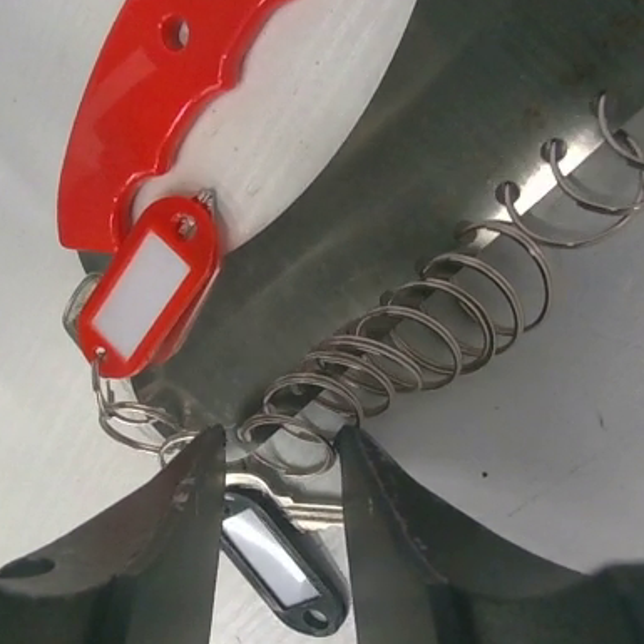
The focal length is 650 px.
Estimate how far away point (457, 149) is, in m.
0.123
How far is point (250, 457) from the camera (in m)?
0.167
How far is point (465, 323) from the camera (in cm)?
13.3
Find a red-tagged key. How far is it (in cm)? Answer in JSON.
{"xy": [136, 318], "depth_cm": 15.6}
